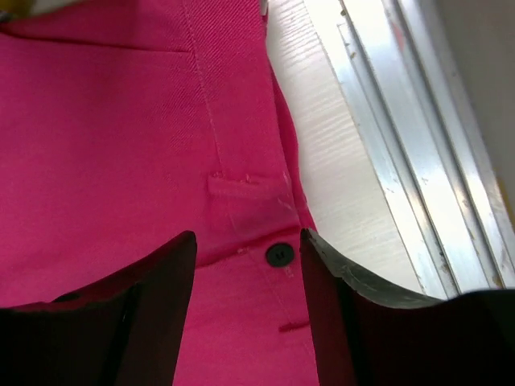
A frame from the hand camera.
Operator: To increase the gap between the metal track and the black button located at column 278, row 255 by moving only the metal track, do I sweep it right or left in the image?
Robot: right
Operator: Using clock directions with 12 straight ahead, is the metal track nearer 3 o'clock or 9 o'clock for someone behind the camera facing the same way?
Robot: 3 o'clock
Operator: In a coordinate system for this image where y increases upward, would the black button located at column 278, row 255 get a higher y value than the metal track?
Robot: no
